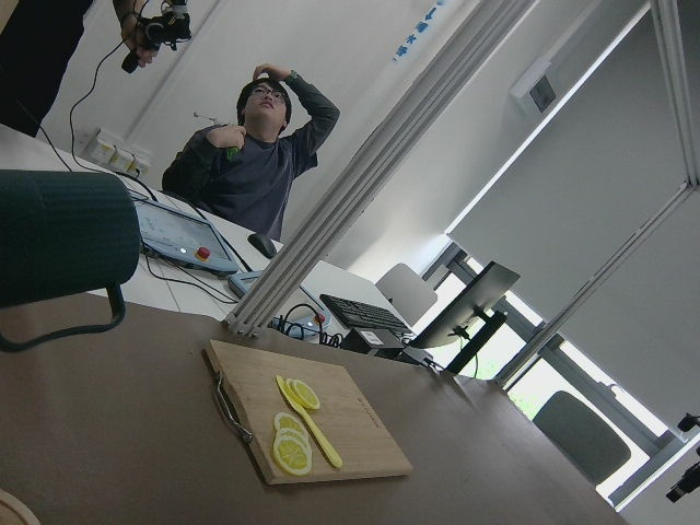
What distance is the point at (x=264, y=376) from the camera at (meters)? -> Close to 0.78 m.
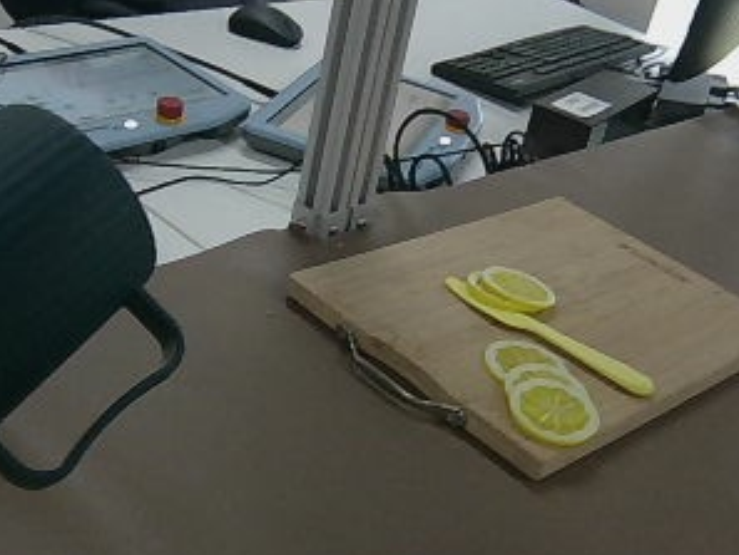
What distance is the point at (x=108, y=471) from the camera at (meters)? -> Close to 0.64 m.
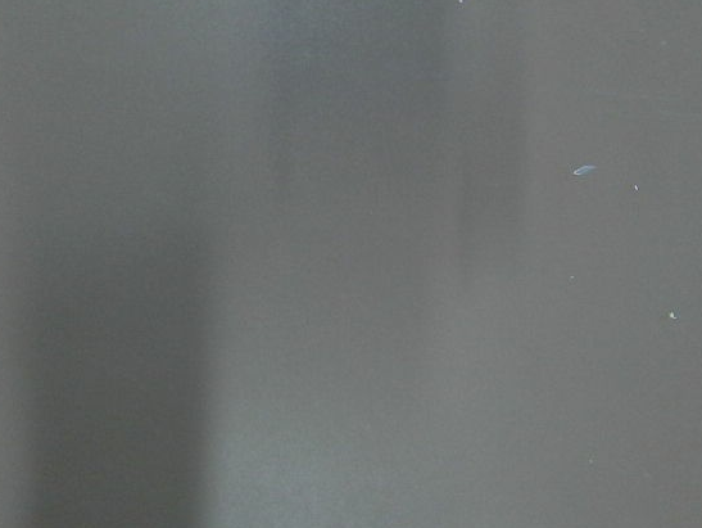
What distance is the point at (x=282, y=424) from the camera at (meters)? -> Close to 0.33 m.
